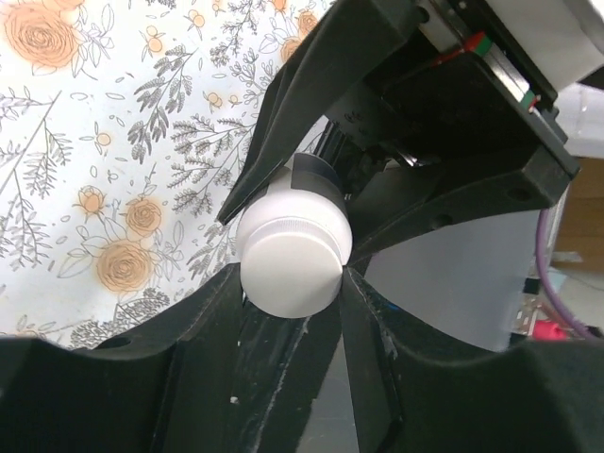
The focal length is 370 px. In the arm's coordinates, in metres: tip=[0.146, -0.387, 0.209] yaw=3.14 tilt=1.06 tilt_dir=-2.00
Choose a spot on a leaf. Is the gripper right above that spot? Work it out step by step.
Leaf: at (74, 264)
Going straight down, the gripper lands at: (291, 274)
Offset right in the picture ≈ -0.060 m
Offset up in the picture ≈ -0.003 m
Picture right, in the arm's axes = (cos(yaw), sin(yaw)) = (cos(3.14), sin(3.14)) = (-1.000, 0.002)
Picture up, in the arm's axes = (-sin(yaw), cos(yaw)) = (-0.002, -1.000)
Move = offset right · picture right + offset up · picture up = -0.060 · (-1.000, 0.002) + (-0.003) · (-0.002, -1.000) = (0.060, 0.003) m
Target = tip + move = (0.146, -0.387) + (0.060, 0.003) = (0.206, -0.384) m
Distance to move = √(0.060² + 0.003²) = 0.060 m
Lined up (within 0.02 m)? 0.060 ≥ 0.02, so no
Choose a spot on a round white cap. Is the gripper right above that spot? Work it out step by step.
Round white cap: at (290, 257)
Going straight down, the gripper lands at: (291, 274)
Offset right in the picture ≈ -0.009 m
Offset up in the picture ≈ 0.007 m
Picture right, in the arm's axes = (cos(yaw), sin(yaw)) = (cos(3.14), sin(3.14)) = (-1.000, 0.002)
Picture up, in the arm's axes = (-sin(yaw), cos(yaw)) = (-0.002, -1.000)
Move = offset right · picture right + offset up · picture up = -0.009 · (-1.000, 0.002) + 0.007 · (-0.002, -1.000) = (0.009, -0.007) m
Target = tip + move = (0.146, -0.387) + (0.009, -0.007) = (0.155, -0.394) m
Distance to move = √(0.009² + (-0.007)²) = 0.011 m
Lined up (within 0.02 m)? 0.011 < 0.02, so yes
